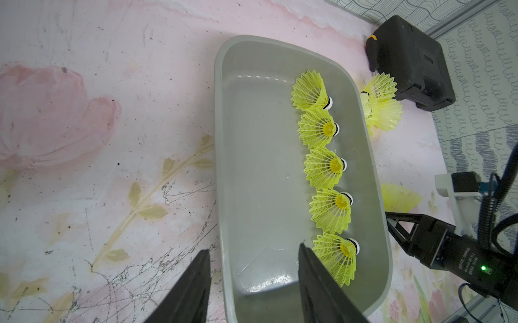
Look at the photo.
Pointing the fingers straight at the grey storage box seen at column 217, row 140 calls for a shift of 4.0 centimeters to the left and 1.7 centimeters up.
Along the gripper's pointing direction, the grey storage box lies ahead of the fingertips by 11.6 centimeters.
